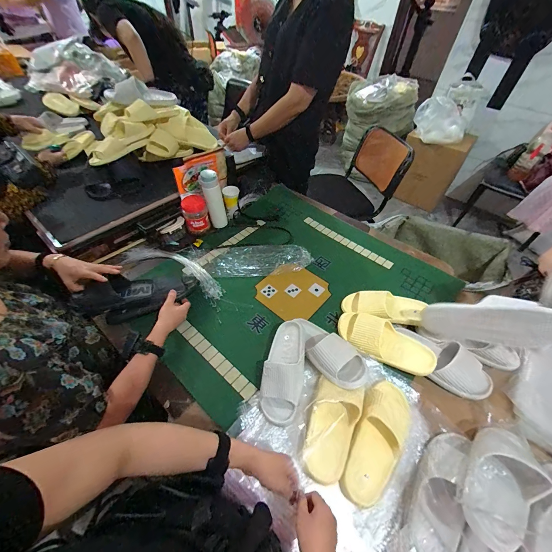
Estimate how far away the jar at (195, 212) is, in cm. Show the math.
Opposite edges: (189, 194), (201, 234)
Real span parallel to the image plane: about 16.7 cm
Apparent span = sqrt((201 - 189)^2 + (234 - 194)^2) = 42 px
Focal length: about 270 px
Depth = focal length * real span / apparent span = 270 * 16.7 / 42 = 107.4 cm
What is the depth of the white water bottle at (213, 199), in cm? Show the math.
Opposite edges: (205, 169), (221, 228)
Real span parallel to the image plane: about 23.6 cm
Apparent span = sqrt((221 - 205)^2 + (228 - 169)^2) = 61 px
Depth = focal length * real span / apparent span = 270 * 23.6 / 61 = 104.5 cm
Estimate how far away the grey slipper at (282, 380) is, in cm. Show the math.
Opposite edges: (292, 320), (276, 425)
Real span parallel to the image plane: about 27.6 cm
Apparent span = sqrt((292 - 276)^2 + (425 - 320)^2) = 106 px
Depth = focal length * real span / apparent span = 270 * 27.6 / 106 = 70.3 cm
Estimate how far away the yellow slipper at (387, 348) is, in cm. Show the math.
Opposite edges: (339, 317), (434, 368)
Real span parallel to the image plane: about 29.9 cm
Apparent span = sqrt((434 - 339)^2 + (368 - 317)^2) = 108 px
Depth = focal length * real span / apparent span = 270 * 29.9 / 108 = 74.8 cm
